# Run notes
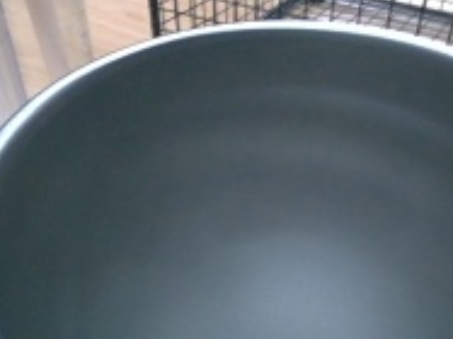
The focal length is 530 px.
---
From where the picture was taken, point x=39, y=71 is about 7.4 inches away.
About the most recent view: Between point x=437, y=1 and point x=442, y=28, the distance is 2.4 inches.
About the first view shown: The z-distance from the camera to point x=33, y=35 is 7.1 inches.
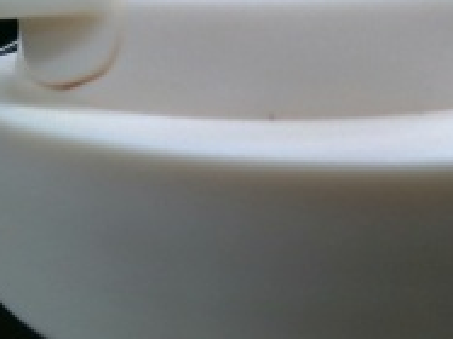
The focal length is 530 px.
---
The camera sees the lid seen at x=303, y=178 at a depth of 1.7 inches.
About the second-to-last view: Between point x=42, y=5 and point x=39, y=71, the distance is 0.9 inches.
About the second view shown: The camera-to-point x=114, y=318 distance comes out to 2.0 inches.
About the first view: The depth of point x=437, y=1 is 17.6 inches.
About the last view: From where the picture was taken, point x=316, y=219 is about 1.7 inches away.
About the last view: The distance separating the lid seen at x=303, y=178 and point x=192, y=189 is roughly 0.4 inches.
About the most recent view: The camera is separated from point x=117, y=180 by 1.8 inches.
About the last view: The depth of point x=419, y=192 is 1.7 inches.
